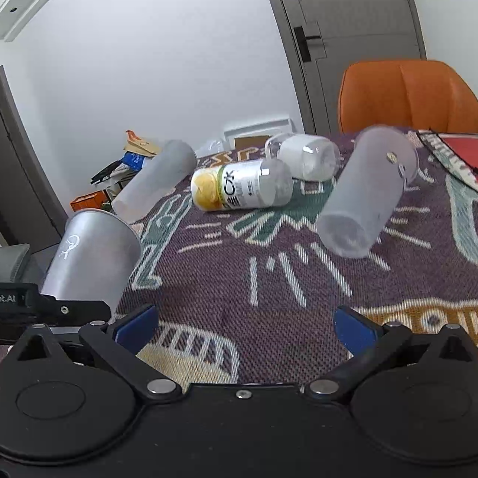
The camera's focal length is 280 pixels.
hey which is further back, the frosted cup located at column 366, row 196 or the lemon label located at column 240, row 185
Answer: the lemon label
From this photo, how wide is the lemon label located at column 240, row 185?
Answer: 5.8 centimeters
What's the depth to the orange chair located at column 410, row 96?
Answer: 62.7 centimeters
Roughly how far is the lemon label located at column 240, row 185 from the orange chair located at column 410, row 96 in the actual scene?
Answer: 68.4 centimeters
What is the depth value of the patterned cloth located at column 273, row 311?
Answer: 22.0 centimeters
